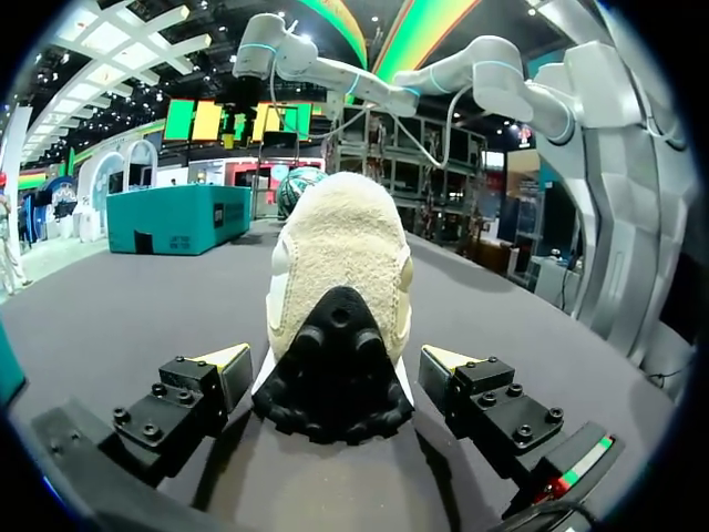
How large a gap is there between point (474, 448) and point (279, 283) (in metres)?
0.135

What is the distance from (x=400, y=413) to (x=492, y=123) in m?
5.445

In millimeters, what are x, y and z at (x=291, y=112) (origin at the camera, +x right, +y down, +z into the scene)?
(-648, -1775, 2249)

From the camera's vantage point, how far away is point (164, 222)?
0.358 metres

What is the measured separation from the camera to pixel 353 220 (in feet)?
0.265

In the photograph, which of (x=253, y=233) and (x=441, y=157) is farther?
(x=441, y=157)

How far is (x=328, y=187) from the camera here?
0.269ft

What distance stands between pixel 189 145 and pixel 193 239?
18.517ft

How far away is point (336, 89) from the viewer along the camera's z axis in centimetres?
56.6

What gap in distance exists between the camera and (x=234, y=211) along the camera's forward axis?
56.5 cm

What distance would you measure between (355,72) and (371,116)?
1846mm

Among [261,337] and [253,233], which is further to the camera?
[253,233]

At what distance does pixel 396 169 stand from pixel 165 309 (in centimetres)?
253.3

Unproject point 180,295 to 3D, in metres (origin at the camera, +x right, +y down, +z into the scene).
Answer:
(-0.202, 0.036, 0.229)

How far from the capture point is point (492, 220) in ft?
12.207

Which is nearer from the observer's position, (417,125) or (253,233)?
(253,233)

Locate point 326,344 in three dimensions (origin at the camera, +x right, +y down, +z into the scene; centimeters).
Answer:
(-0.7, 2.6, 7.5)

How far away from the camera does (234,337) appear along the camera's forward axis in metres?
0.174

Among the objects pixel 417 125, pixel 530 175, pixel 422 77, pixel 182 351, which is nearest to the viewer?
pixel 182 351

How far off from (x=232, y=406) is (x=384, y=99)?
2.698 ft

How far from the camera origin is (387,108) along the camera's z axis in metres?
0.656

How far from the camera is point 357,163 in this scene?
2.286 m

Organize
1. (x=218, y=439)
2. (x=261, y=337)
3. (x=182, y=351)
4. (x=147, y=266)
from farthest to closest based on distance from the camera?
1. (x=147, y=266)
2. (x=261, y=337)
3. (x=182, y=351)
4. (x=218, y=439)
